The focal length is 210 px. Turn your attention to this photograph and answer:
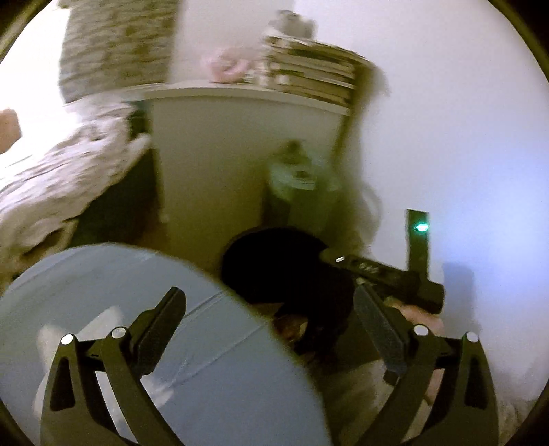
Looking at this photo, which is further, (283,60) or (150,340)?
(283,60)

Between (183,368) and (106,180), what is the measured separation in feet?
2.604

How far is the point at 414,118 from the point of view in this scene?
0.342m

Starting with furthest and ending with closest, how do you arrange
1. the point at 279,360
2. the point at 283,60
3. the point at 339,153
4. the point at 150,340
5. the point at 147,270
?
the point at 339,153
the point at 283,60
the point at 147,270
the point at 279,360
the point at 150,340

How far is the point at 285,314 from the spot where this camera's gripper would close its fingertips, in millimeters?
484

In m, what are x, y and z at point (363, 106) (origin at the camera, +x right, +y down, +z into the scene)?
(0.274, -0.361, 0.499)

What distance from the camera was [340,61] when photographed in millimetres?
421

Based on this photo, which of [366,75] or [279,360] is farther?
[366,75]

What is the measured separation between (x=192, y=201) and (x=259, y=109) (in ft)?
1.179

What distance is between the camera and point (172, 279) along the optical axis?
0.254 meters

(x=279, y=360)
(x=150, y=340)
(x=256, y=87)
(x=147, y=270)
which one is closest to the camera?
(x=150, y=340)

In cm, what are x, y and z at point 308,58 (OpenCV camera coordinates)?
(10.4, -45.4, 41.8)

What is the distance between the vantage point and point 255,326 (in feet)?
0.744

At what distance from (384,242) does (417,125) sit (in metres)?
0.295

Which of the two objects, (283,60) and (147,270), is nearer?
(147,270)

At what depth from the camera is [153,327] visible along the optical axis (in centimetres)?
7.5

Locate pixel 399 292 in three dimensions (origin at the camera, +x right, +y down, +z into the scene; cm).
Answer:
(13.6, 6.7, 18.4)

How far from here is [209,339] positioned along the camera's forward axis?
0.672 ft

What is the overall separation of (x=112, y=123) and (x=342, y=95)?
115.0 cm

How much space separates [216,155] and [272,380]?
55.9 cm

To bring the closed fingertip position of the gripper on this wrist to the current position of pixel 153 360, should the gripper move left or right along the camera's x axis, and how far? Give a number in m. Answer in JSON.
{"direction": "left", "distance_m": 0.052}

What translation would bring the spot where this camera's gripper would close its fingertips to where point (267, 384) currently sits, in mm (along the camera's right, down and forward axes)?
(-2, 126, 44)

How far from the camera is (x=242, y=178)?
63.0 cm

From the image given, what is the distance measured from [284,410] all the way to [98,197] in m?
0.828

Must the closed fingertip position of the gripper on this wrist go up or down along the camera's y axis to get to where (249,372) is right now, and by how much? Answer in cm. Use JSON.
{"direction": "down", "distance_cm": 11.5}

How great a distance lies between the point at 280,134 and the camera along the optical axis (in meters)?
0.558

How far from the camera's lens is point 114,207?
675mm
